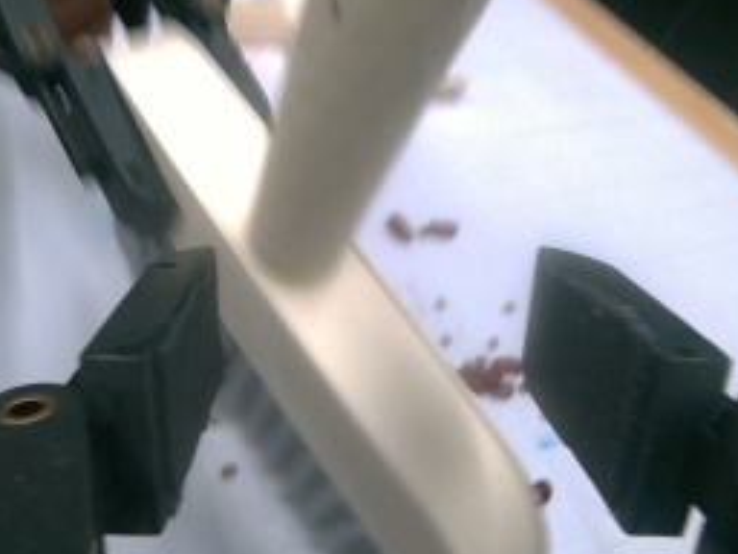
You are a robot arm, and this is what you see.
Is distance camera to pixel column 592, row 70 smaller than 66cm? Yes or no? -> yes
Is distance camera to pixel column 736, row 465 smaller than 4cm? Yes or no? -> no
Is distance camera to pixel column 159, row 419 smaller than 13cm? Yes or no? -> yes
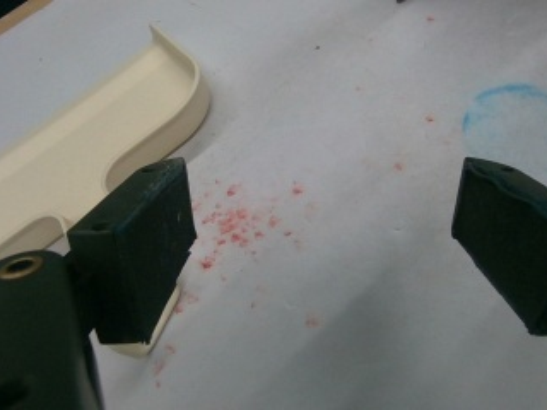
Is distance camera to pixel column 111, row 299 smaller than 10cm? Yes or no? -> yes
Is distance camera to pixel column 35, row 178 smaller than 40cm? Yes or no? -> yes
Is distance camera to pixel column 77, row 122 smaller than 30cm? Yes or no? -> yes
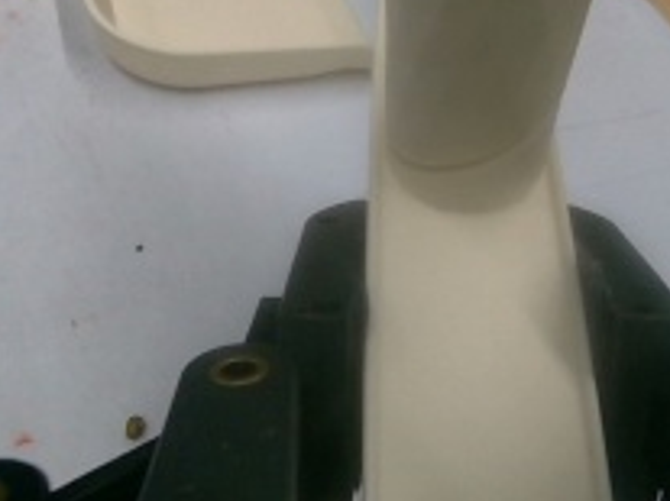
Is distance camera to pixel column 477, row 370 smaller than 4cm? Yes or no? -> no
Is distance camera to pixel column 98, row 134 smaller than 12cm? Yes or no? -> no
Is distance camera to pixel column 435, row 282 smaller than 4cm? Yes or no? -> no
